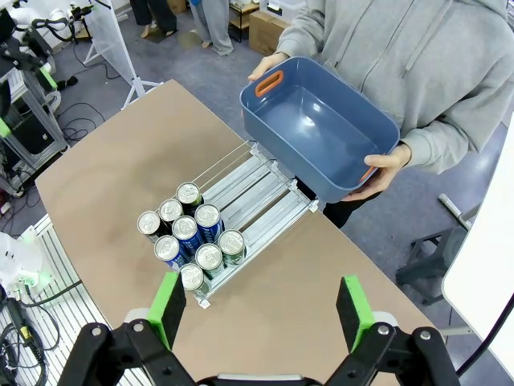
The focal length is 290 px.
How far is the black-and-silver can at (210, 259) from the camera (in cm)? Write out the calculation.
Actual size ≈ 5.0 cm
Edge pixels: (201, 268), (220, 251)
Size in pixels = √((220 - 201)² + (268 - 251)²) = 25 px
Depth = focal length · actual size / size in pixels = 290 · 5.0 / 25 = 58.0 cm
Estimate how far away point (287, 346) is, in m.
0.603
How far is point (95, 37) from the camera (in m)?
1.880
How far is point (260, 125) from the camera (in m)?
0.521
